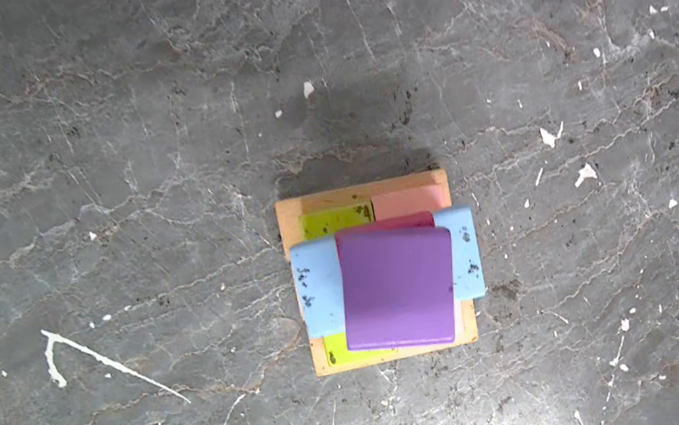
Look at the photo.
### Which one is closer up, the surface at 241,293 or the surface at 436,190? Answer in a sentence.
In this photo, of the surface at 241,293 and the surface at 436,190, the one closer to the camera is the surface at 436,190.

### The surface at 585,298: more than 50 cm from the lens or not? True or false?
False.

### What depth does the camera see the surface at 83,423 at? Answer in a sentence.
The surface at 83,423 appears at a camera distance of 25.4 cm.

